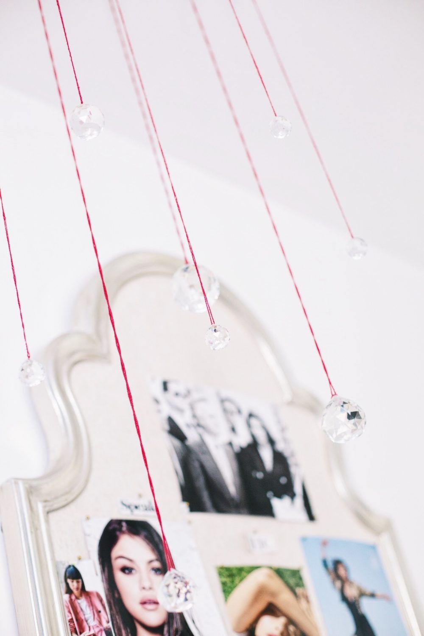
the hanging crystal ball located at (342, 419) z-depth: 89.3cm
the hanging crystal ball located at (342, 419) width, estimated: 4.0cm
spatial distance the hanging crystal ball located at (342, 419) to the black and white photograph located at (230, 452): 38.7cm
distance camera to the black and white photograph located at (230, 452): 126.3cm
